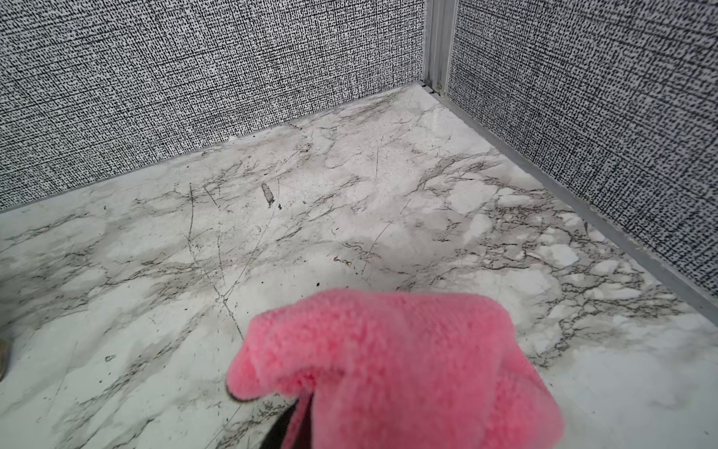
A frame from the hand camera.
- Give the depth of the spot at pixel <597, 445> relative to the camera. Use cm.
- 17.2 cm
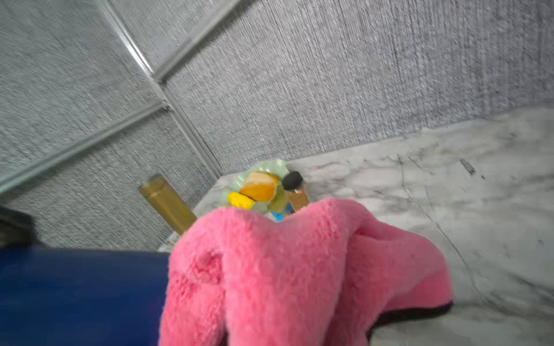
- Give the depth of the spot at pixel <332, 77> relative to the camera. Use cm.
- 51.7 cm
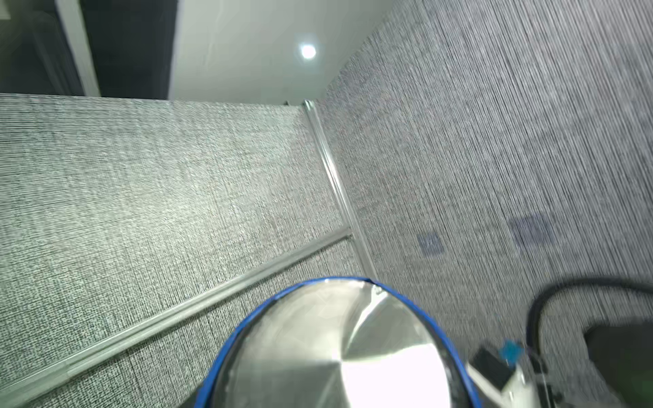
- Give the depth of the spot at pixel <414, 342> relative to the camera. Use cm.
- 7.5 cm
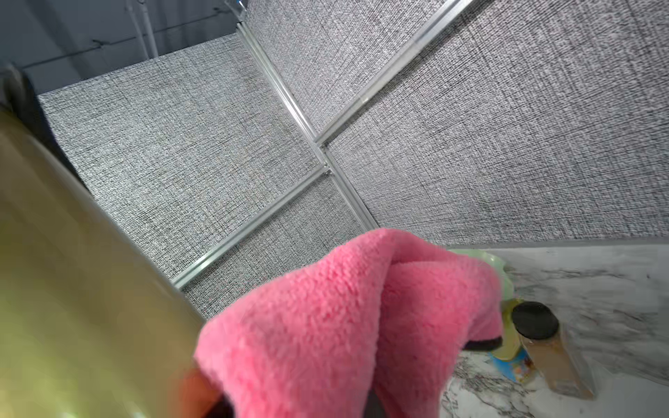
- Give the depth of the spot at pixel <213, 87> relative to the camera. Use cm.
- 74.0 cm
